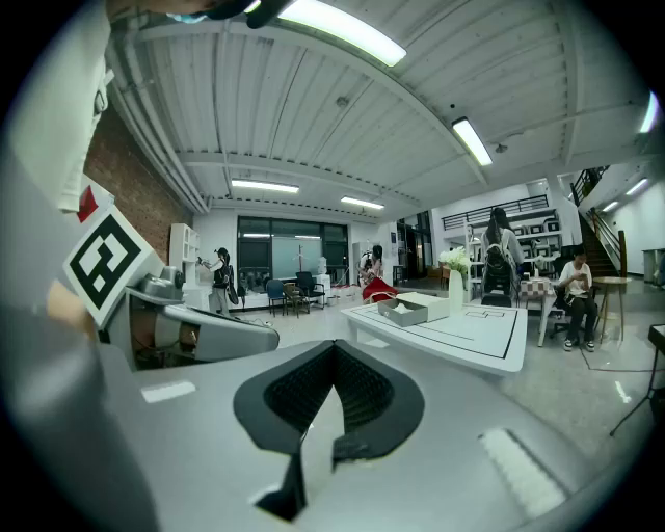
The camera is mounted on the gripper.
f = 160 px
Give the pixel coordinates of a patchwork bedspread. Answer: No patchwork bedspread in view, so I can't say.
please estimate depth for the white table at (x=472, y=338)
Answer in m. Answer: Estimated at 0.38 m.
